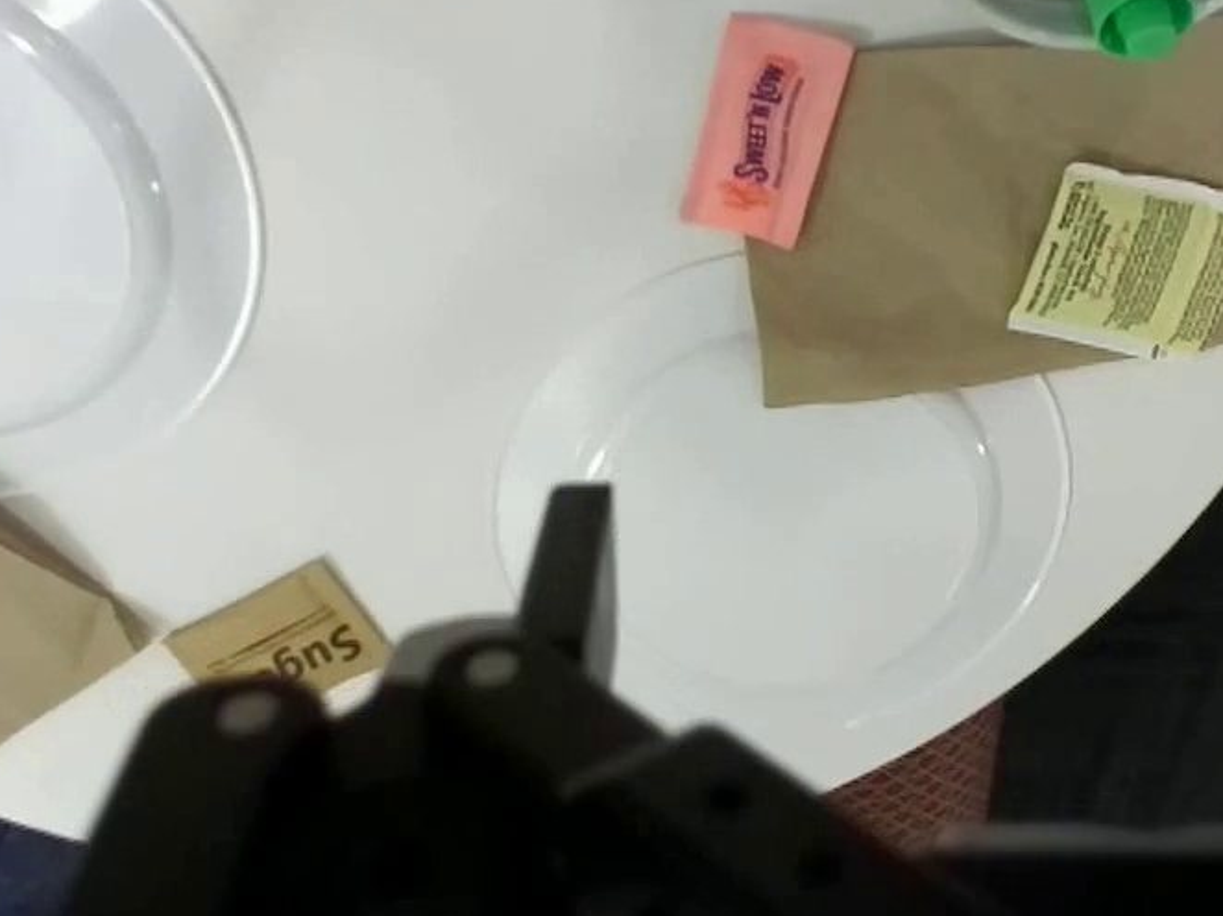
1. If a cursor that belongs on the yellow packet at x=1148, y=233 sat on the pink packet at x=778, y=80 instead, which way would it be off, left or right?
left
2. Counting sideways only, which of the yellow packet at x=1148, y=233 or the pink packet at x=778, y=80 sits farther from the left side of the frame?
the yellow packet
